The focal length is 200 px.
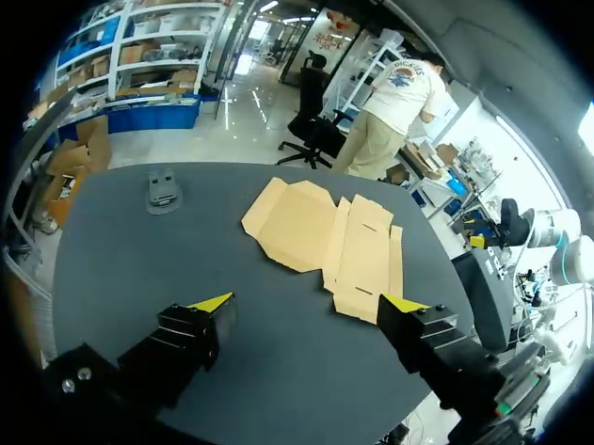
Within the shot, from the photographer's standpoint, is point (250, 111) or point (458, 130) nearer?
point (250, 111)

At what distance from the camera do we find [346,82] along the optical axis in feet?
8.23

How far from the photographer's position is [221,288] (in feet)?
0.94

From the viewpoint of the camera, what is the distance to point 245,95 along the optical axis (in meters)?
2.69

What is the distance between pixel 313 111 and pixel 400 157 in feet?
2.77

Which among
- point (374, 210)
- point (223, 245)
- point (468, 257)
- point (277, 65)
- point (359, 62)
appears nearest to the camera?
point (223, 245)

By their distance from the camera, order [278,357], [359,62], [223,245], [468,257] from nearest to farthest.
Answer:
[278,357] < [223,245] < [468,257] < [359,62]

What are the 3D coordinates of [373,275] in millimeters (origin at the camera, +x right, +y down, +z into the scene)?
(174, 121, 419)

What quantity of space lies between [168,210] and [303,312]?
1.032 ft

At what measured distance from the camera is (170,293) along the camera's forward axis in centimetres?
24.5

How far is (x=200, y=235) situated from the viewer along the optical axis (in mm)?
326

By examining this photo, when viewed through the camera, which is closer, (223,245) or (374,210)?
(223,245)

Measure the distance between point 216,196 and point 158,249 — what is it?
0.553 ft

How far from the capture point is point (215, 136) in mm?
1738

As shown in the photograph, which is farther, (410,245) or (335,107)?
(335,107)

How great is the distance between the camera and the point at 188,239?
31.2 centimetres

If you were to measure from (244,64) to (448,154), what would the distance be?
5386 mm

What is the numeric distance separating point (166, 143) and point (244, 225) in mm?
1730

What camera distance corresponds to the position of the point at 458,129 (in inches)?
118.03

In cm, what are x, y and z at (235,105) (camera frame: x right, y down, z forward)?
(-87.3, -163.8, 233.6)

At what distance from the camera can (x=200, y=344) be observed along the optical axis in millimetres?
62

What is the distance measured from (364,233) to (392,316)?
1.401 feet

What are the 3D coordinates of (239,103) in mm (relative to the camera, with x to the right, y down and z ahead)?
(-848, -1719, 2413)
